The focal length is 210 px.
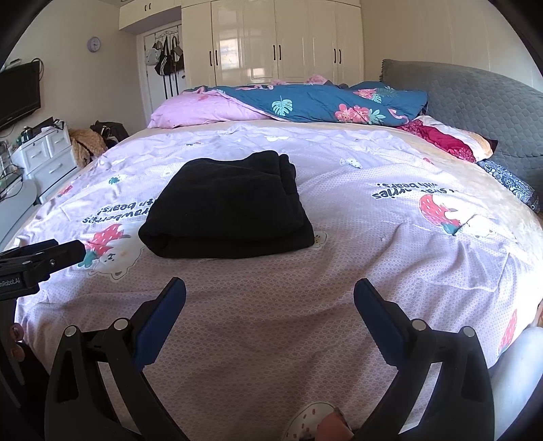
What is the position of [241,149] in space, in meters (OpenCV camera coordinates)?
(-0.082, -0.205, 0.558)

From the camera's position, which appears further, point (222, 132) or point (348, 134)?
point (222, 132)

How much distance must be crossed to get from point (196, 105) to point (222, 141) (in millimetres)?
690

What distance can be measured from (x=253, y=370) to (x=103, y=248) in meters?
0.287

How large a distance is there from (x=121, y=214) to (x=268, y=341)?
36.0 cm

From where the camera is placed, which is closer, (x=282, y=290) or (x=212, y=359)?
(x=212, y=359)

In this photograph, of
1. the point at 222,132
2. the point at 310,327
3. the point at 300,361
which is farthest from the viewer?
the point at 222,132

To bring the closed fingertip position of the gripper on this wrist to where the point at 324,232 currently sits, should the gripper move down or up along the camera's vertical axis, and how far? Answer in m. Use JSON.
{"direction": "up", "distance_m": 0.024}

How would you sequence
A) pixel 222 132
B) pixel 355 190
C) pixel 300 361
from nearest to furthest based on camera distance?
pixel 300 361 < pixel 355 190 < pixel 222 132

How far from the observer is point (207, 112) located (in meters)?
1.078

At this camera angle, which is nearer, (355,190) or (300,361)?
(300,361)

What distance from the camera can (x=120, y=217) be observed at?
322 mm

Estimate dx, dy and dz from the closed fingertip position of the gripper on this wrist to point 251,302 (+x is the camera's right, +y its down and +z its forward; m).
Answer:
(-0.018, 0.033, 0.041)

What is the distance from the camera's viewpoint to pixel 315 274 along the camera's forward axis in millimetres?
194

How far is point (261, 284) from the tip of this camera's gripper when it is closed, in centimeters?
6.2

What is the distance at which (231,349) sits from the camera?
13.7 centimetres

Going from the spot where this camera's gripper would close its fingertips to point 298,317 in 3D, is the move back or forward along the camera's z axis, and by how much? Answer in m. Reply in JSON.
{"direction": "forward", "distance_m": 0.026}

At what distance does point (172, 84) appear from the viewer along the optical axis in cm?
254.1

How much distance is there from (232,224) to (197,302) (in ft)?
0.292

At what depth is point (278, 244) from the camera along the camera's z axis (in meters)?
0.229

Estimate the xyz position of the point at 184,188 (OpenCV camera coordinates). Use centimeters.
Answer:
(-11.7, -4.6, 26.3)

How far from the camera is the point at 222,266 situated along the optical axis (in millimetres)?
219

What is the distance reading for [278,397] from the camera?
107mm

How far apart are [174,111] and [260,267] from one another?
1.291 metres

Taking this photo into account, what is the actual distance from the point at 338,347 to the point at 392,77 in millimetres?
2174

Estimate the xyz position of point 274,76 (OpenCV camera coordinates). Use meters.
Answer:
(0.057, -1.878, 2.203)

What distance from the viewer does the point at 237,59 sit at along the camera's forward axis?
6.581 feet
